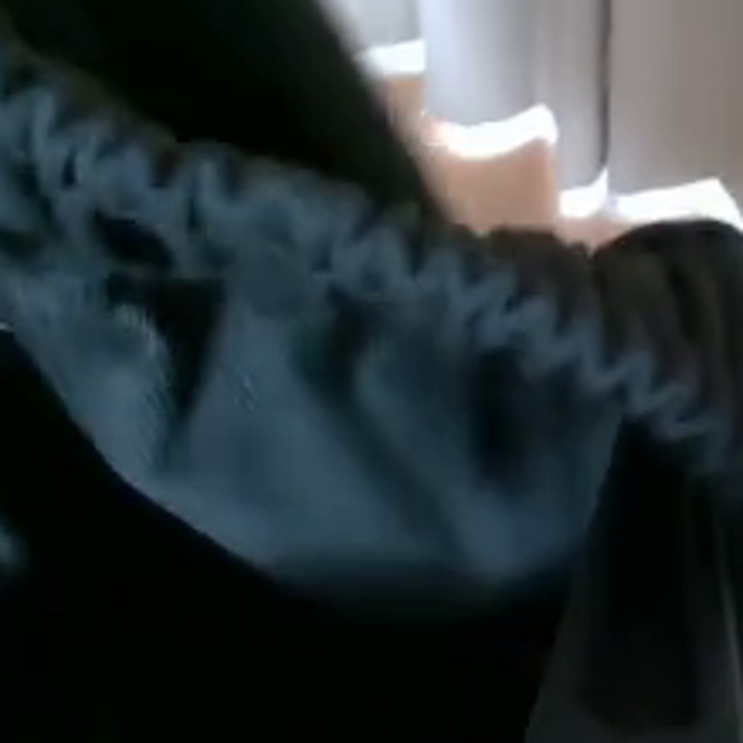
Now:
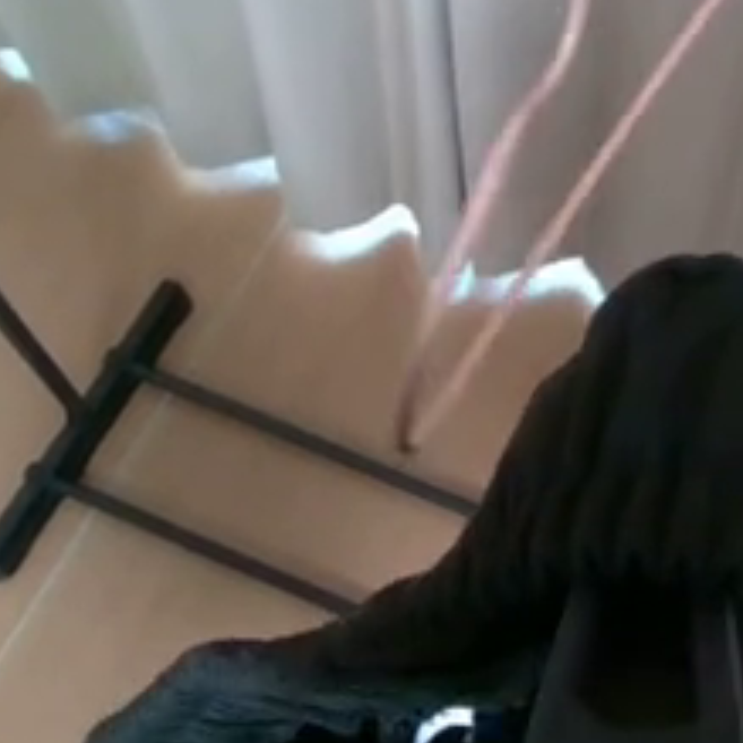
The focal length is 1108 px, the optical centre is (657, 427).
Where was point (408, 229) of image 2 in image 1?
[546, 133]
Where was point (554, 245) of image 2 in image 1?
[696, 165]
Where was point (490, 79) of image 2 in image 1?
out of view
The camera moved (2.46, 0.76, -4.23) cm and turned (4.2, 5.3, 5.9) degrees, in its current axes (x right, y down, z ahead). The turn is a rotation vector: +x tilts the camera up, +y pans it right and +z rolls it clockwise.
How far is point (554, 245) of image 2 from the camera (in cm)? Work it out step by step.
Same point in image 1: (696, 165)
Lens distortion: small
Corrected for the turn = (696, 165) rotated by (-4.2, -5.3, -5.9) degrees = (571, 252)
Parallax in x = 571 − 554 = 17 px
Pixels from centre = 571 − 657 = -86 px
Depth = (focal length × move right − pixels from centre × move ahead) / parallax = (1108 × 2.46 − (-86) × (-4.23)) / 17 = (2725.68 − 363.78) / 17 = 2361.9 / 17 = 138.9 cm
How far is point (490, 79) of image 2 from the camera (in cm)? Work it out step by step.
Same point in image 1: out of view, so can't triangulate
Depth by eye ≈ 108.3 cm
